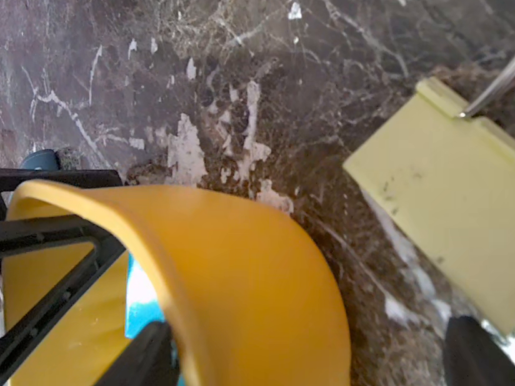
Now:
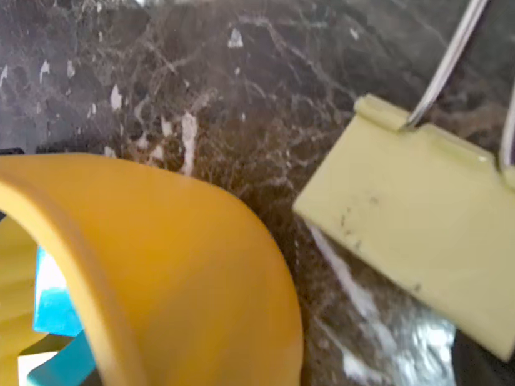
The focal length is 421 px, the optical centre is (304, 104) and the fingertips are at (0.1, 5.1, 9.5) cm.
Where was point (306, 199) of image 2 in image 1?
[355, 163]
